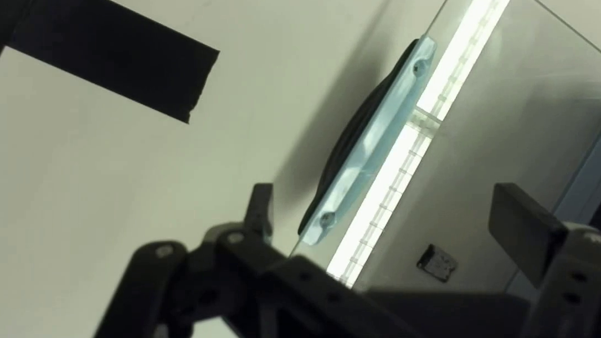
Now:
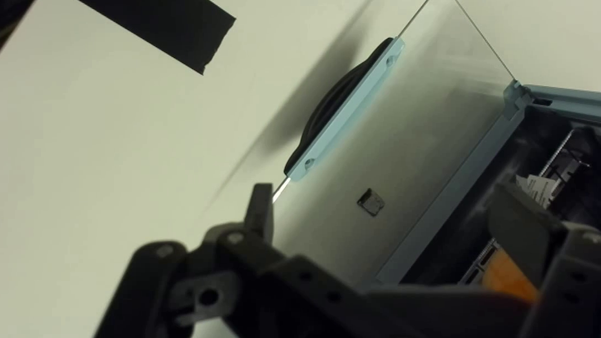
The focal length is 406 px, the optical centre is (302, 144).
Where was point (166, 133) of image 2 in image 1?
[154, 199]
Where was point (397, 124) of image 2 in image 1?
[457, 153]
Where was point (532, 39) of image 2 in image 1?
out of view
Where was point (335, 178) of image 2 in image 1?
[381, 235]
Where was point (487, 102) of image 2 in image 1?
[586, 108]
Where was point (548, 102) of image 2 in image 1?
out of view
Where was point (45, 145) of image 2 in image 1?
[18, 228]
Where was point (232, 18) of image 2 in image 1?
[215, 51]
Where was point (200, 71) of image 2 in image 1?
[185, 120]
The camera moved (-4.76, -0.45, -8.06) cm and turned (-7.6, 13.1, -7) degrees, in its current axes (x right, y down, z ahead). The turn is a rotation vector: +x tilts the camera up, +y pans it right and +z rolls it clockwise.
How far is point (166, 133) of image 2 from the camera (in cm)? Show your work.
Same point in image 1: (154, 199)
Lens distortion: small
With the camera's turn undone = (154, 199) rotated by (7.6, -13.1, 7) degrees = (36, 121)
Shift in x = 36 - 166 = -130 px
Pixels from centre = 36 - 302 = -266 px
Depth = (focal length · move right - pixels from centre · move ahead) / shift = (406 · (-4.76) - (-266) · (-8.06)) / (-130) = (-1932.56 - 2143.96) / (-130) = -4076.52 / (-130) = 31.4 cm
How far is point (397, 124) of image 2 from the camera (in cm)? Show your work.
Same point in image 1: (457, 153)
Lens distortion: small
With the camera's turn undone = (457, 153) rotated by (7.6, -13.1, 7) degrees = (359, 112)
Shift in x = 359 - 397 = -38 px
Pixels from centre = 359 - 302 = 57 px
Depth = (focal length · move right - pixels from centre · move ahead) / shift = (406 · (-4.76) - 57 · (-8.06)) / (-38) = (-1932.56 - (-459.42)) / (-38) = -1473.14 / (-38) = 38.8 cm
